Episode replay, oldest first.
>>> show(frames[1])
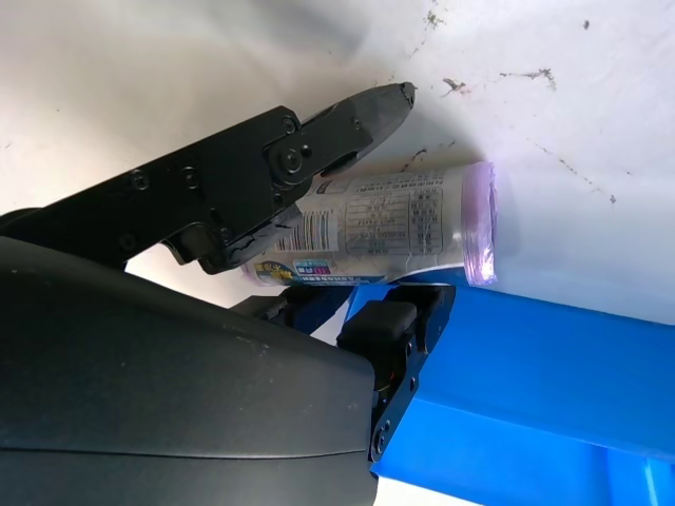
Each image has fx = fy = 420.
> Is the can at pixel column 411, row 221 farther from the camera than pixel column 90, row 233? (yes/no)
Yes
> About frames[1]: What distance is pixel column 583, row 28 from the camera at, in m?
Around 0.133 m
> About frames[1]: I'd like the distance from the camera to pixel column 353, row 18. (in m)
Around 0.150 m
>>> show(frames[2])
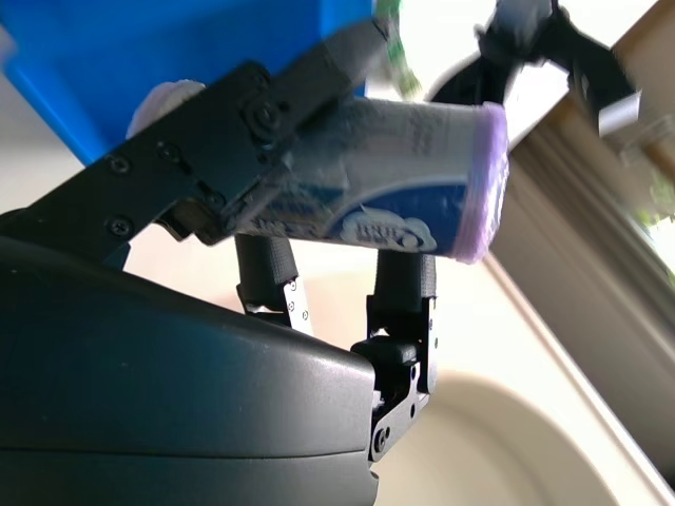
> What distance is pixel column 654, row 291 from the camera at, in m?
Around 1.929 m
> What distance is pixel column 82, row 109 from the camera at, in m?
Around 0.315 m
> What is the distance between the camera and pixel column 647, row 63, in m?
Around 1.770 m
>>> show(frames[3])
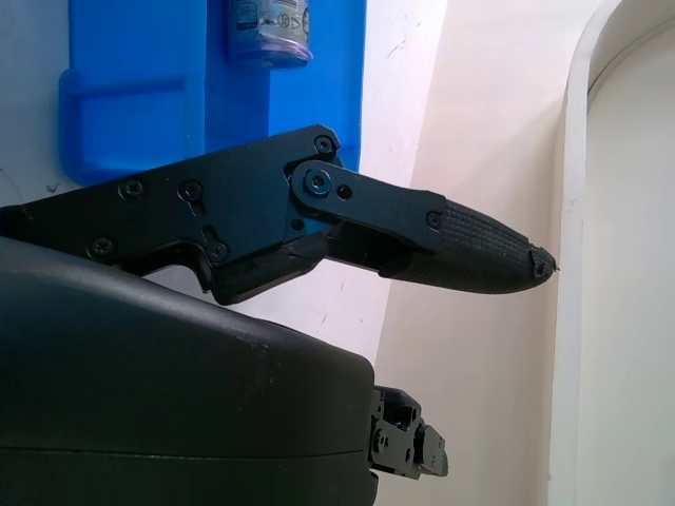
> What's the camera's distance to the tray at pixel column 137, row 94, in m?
Around 0.159 m
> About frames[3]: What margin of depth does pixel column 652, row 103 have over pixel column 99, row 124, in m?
Around 0.566 m
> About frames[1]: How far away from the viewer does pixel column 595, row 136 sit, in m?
Around 0.156 m
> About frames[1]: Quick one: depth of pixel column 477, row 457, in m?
Around 0.294 m
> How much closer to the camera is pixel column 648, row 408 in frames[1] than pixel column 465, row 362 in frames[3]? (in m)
0.452 m
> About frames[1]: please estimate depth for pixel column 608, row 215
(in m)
Around 0.178 m
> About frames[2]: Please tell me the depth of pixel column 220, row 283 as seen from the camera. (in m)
Around 0.606 m
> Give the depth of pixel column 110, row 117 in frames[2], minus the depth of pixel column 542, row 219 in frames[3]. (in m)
-0.347 m
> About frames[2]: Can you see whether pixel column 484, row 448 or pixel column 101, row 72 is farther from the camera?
Pixel column 484, row 448
